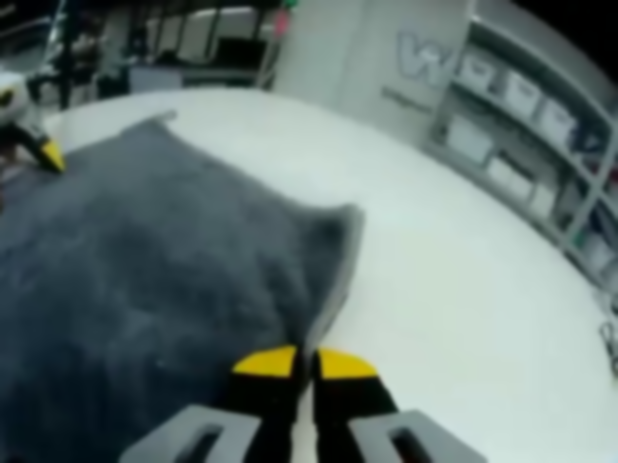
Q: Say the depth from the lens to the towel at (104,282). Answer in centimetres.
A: 10.5 centimetres
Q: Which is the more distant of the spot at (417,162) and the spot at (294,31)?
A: The spot at (294,31)
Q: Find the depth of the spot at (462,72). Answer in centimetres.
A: 138.4 centimetres
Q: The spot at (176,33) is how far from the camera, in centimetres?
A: 311.5 centimetres
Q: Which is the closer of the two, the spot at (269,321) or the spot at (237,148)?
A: The spot at (269,321)
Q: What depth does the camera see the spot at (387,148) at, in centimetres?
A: 63.5 centimetres
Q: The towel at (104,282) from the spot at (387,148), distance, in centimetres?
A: 67.2 centimetres
